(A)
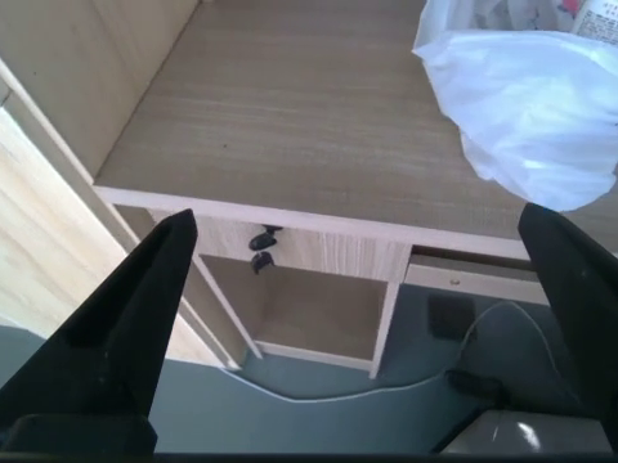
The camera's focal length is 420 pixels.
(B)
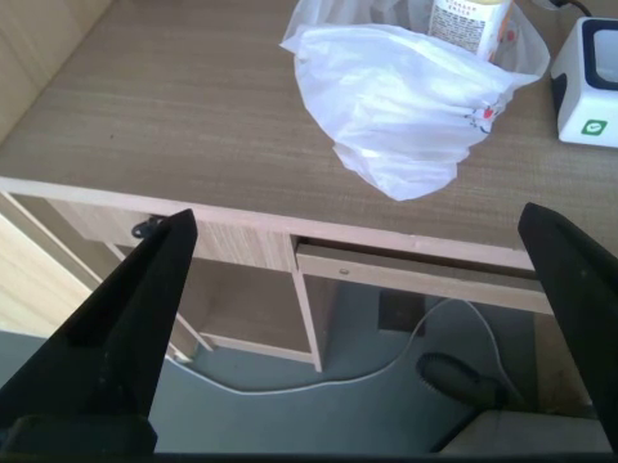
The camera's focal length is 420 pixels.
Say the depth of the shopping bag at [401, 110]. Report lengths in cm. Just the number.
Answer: 31.8
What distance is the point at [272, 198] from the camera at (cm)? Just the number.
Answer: 37.0
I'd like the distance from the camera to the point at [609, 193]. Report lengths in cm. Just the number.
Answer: 35.3
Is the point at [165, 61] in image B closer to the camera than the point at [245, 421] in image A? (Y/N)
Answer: Y
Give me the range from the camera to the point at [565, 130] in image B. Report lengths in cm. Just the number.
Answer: 37.5
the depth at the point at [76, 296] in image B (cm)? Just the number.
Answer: 63.9
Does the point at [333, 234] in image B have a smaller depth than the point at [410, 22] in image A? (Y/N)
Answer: Y
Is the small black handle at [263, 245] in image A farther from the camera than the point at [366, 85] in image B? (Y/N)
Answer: Y
